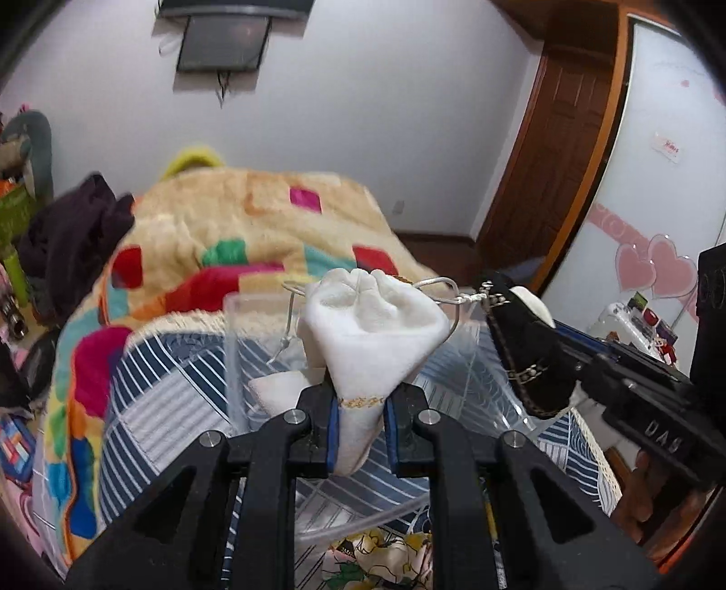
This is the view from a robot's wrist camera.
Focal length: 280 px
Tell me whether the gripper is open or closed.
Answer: The gripper is closed on a white pouch.
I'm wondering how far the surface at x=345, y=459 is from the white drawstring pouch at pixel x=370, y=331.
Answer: Best guess: 50 mm.
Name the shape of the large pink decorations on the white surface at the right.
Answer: Hearts
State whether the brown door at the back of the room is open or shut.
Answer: Shut
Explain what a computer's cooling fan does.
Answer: It moves air through the computer to carry heat away from its parts.
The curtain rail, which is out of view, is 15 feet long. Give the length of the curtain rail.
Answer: 15 feet
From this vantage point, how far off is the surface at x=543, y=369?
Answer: Maybe 130 mm.
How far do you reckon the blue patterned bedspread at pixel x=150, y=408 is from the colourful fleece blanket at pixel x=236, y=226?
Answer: Around 453 mm, point to point.
